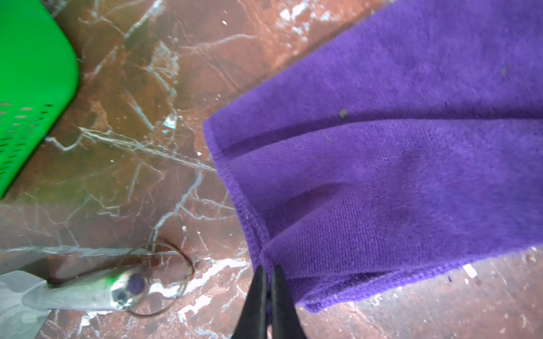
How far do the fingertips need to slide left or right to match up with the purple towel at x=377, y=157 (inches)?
right by 2.5 in
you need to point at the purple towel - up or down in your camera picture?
up
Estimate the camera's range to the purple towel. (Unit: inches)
4.3 in
